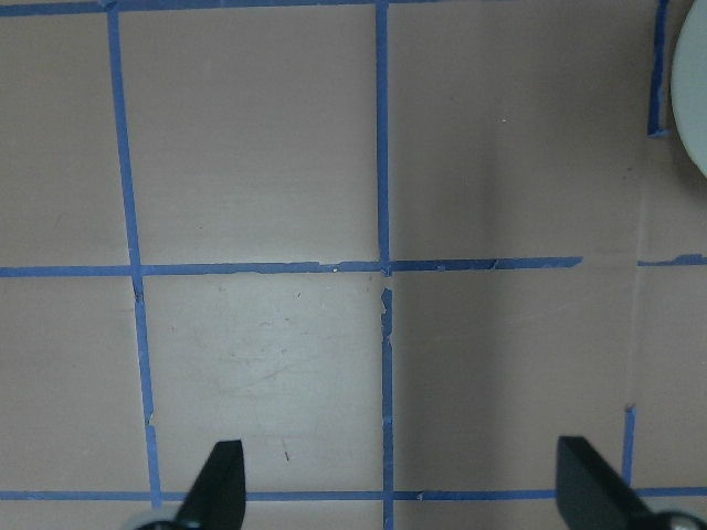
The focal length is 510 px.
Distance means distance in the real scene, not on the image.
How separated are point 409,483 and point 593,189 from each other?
33.6 centimetres

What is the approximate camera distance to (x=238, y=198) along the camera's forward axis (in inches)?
18.53

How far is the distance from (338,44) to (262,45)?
0.219 feet

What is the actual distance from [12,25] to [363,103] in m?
0.318

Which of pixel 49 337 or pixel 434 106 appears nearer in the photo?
pixel 434 106

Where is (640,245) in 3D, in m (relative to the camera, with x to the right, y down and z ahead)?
(0.260, -0.017, 0.471)

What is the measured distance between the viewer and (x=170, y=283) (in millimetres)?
486

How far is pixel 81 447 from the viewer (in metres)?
0.517

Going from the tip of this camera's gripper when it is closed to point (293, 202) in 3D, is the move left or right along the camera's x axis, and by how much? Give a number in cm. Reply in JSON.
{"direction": "left", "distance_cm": 7.2}

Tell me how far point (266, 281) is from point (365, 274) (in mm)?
93

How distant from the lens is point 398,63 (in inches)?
17.63

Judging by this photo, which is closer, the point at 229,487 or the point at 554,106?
the point at 229,487

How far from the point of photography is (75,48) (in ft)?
1.478

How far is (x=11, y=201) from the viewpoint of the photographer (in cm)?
47.5

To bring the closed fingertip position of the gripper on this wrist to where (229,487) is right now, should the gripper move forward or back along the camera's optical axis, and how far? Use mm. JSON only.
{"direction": "back", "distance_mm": 30}

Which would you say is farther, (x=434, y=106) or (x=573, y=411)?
(x=573, y=411)

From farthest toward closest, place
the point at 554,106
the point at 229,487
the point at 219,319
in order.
the point at 219,319 → the point at 554,106 → the point at 229,487

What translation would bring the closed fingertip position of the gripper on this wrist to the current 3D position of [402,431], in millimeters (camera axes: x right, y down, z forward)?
(32, 107, 346)

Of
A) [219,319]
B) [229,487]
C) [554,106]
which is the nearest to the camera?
[229,487]

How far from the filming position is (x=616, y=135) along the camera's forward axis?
45.5cm

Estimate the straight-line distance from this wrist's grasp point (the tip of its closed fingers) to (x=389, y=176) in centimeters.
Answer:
33.5

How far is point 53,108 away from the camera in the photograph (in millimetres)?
460

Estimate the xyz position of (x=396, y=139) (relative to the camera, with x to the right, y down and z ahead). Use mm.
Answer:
(34, -112, 459)

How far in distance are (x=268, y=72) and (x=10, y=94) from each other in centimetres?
23.6

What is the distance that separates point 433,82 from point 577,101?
12.8 cm

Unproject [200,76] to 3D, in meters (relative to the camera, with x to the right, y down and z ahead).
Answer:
(-0.140, -0.166, 0.453)

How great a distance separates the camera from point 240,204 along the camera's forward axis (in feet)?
1.547
